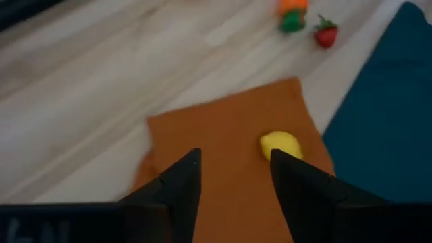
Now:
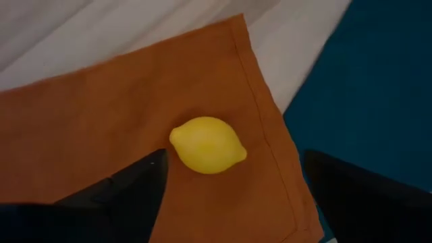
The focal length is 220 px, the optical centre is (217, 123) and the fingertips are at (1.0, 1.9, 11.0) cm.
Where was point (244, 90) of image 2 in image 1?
[298, 118]
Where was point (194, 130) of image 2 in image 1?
[274, 136]
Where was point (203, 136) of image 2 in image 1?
[281, 139]
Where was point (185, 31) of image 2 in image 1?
[266, 82]
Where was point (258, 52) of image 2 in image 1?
[305, 97]
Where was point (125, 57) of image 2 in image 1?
[235, 96]
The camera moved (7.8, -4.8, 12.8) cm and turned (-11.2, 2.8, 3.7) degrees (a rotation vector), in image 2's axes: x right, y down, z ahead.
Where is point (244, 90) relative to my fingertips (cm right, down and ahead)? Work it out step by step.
Match in image 1: (298, 118)
Lens distortion: small
Corrected for the turn = (298, 118) rotated by (11.2, -2.8, -3.7) degrees = (286, 70)
Parallax in x = 286 - 244 = 42 px
Pixels from centre = 286 - 217 = 69 px
Depth = (focal length * move right - pixels from centre * move ahead) / parallax = (220 * 7.8 - 69 * 12.8) / 42 = (1716 - 883.2) / 42 = 832.8 / 42 = 19.8 cm
Right of the camera = (x - centre x) * depth / focal length = (244 - 217) * 19.8 / 220 = 2.4 cm
Down from the camera = (y - centre y) * depth / focal length = (90 - 123) * 19.8 / 220 = -3.0 cm
From the fingertips = (right, down, depth) - fingertips = (2.4, -3.0, 19.8) - (1.0, 1.9, 11.0) = (1.4, -4.9, 8.8) cm
Between the fingers? no
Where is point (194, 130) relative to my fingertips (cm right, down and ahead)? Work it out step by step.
Match in image 1: (274, 136)
Lens distortion: small
Corrected for the turn = (274, 136) rotated by (11.2, -2.8, -3.7) degrees = (262, 90)
Parallax in x = 262 - 194 = 68 px
Pixels from centre = 262 - 217 = 45 px
Depth = (focal length * move right - pixels from centre * move ahead) / parallax = (220 * 7.8 - 45 * 12.8) / 68 = (1716 - 576) / 68 = 1140 / 68 = 16.8 cm
Right of the camera = (x - centre x) * depth / focal length = (194 - 217) * 16.8 / 220 = -1.8 cm
Down from the camera = (y - centre y) * depth / focal length = (130 - 123) * 16.8 / 220 = 0.5 cm
From the fingertips = (right, down, depth) - fingertips = (-1.8, 0.5, 16.8) - (1.0, 1.9, 11.0) = (-2.8, -1.4, 5.8) cm
Between the fingers? no
